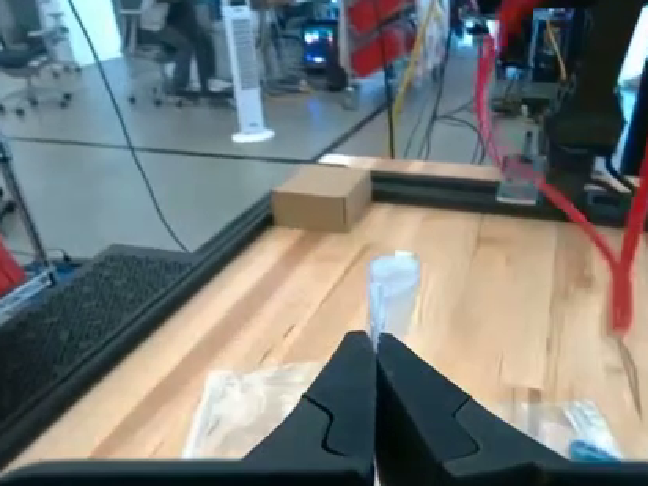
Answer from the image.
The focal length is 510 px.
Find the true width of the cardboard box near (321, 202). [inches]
5.1 inches wide.
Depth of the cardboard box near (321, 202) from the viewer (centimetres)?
I'd estimate 65.6 centimetres.
